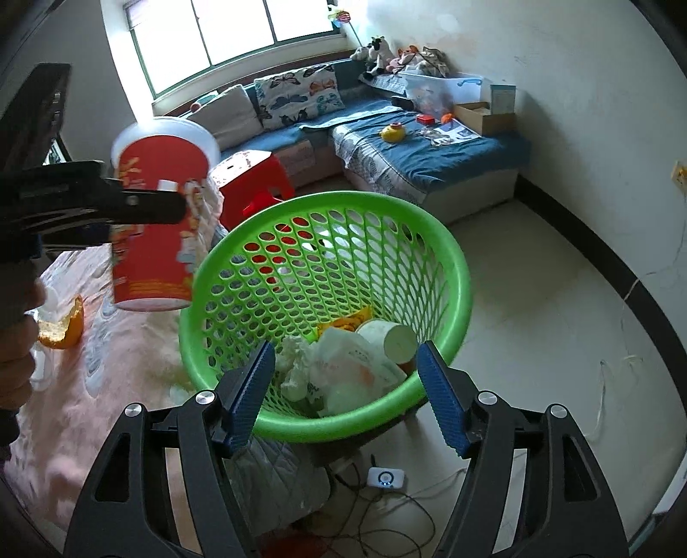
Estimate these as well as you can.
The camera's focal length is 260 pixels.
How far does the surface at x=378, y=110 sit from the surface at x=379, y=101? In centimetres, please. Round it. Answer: 25 cm
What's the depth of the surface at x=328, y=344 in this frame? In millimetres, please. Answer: 310 mm
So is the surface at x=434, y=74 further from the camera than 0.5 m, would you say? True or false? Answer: true
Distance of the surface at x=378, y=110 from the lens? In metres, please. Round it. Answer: 1.37 m
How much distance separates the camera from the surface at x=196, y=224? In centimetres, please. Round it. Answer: 14 cm
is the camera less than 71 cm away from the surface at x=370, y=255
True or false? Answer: true
